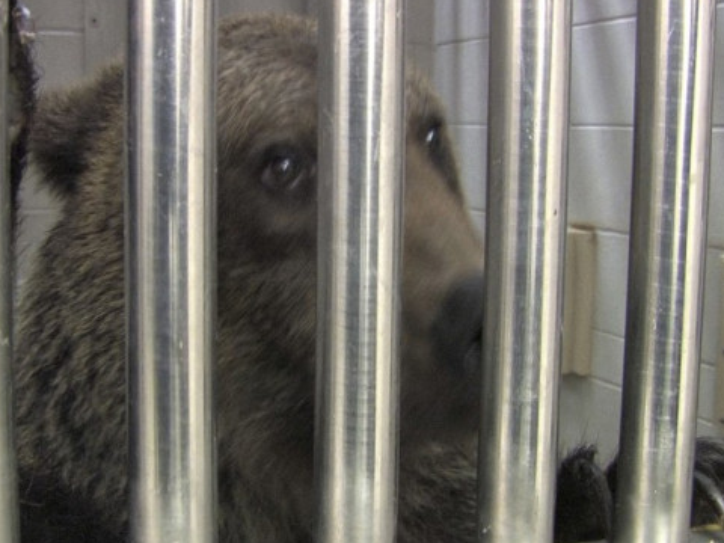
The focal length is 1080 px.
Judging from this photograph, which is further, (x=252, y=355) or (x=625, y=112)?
(x=625, y=112)

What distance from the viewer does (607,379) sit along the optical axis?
2.38 m

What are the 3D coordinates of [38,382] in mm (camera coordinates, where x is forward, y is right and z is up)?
(1470, -450, -154)

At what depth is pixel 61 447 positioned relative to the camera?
139 centimetres

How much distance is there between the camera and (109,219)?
1.49 m

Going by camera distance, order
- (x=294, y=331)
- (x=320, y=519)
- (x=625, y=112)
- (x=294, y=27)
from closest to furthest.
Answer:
1. (x=320, y=519)
2. (x=294, y=331)
3. (x=294, y=27)
4. (x=625, y=112)

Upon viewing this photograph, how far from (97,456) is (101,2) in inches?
68.7

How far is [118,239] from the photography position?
145 centimetres

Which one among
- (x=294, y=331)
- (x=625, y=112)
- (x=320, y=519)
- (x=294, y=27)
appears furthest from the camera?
(x=625, y=112)

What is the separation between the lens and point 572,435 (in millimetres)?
2515

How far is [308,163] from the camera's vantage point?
55.7 inches

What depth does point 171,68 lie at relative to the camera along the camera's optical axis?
688 mm

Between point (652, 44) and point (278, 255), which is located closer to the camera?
point (652, 44)

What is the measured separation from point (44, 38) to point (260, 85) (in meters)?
1.50

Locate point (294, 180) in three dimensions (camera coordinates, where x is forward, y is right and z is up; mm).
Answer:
(1412, -88, 120)

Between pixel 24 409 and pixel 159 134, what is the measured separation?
859 millimetres

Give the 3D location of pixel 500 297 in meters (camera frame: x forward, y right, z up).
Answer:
(0.82, 0.10, -0.02)

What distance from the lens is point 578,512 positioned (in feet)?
4.16

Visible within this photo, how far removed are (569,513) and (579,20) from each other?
4.49ft

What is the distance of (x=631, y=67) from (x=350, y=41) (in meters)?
1.59

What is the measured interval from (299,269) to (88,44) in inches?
66.7

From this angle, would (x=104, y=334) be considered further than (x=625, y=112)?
No

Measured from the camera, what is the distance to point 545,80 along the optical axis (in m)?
0.80
